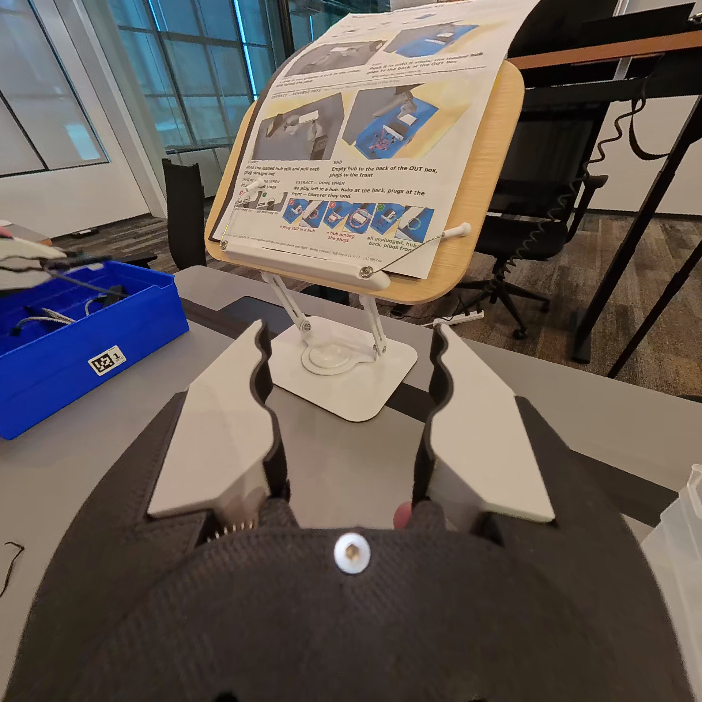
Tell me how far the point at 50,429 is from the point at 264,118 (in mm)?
479

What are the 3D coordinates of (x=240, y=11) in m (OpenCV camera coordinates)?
(-1.709, -5.257, 4.566)

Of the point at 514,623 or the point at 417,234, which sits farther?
the point at 417,234

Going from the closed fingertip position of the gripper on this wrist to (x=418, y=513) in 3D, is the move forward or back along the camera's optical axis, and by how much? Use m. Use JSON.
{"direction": "back", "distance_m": 0.093}

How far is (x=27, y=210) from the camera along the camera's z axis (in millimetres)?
3564

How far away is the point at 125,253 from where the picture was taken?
3344 millimetres

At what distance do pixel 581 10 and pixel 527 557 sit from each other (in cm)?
170.7

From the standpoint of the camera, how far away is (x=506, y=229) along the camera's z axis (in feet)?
5.336

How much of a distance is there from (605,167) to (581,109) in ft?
7.791

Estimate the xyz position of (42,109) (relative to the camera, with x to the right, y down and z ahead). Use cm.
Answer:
(-364.4, -285.4, 347.6)

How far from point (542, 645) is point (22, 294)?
0.713m

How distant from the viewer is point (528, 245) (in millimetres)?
1449

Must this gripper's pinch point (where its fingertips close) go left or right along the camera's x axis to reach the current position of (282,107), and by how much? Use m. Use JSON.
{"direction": "left", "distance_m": 0.085}

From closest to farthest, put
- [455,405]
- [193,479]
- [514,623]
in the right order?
[514,623] < [193,479] < [455,405]

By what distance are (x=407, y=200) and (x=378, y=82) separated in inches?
5.89

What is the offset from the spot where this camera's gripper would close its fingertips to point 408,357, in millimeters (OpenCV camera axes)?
(84, 25, 281)

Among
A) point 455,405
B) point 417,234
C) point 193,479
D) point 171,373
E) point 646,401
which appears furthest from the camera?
point 171,373

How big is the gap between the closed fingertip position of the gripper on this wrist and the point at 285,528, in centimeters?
11.0

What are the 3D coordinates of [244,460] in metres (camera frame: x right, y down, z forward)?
(-0.025, 0.026, 0.069)

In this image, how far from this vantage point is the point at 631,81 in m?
0.921

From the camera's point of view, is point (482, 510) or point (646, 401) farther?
point (646, 401)

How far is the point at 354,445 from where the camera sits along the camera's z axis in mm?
329

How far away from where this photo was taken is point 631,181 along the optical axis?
302.8cm

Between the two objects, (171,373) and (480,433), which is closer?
(480,433)

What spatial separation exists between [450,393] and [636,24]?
58.08 inches

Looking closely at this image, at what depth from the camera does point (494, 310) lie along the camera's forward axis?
1.960m

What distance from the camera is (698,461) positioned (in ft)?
0.946
